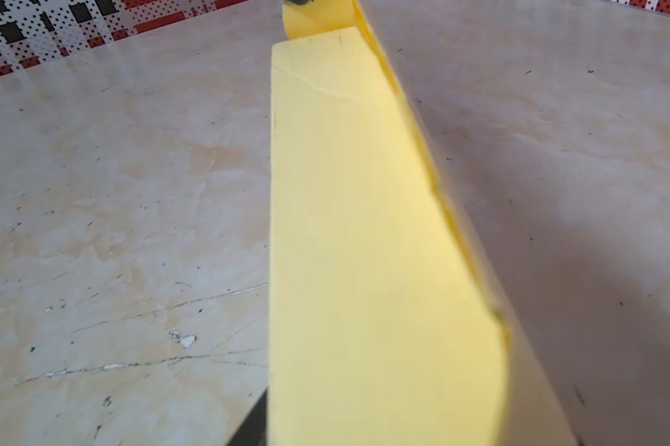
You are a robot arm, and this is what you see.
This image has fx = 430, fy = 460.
need the TCP aimed at the paper box at 357,252, camera frame up or down? Reply in plain English.
=> Up from the camera's view.
